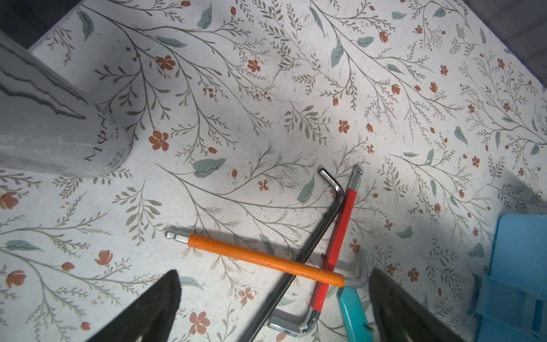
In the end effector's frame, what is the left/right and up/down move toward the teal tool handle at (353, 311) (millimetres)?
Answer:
87 mm right / 131 mm down
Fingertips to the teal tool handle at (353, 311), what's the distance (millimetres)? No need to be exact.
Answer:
roughly 169 mm
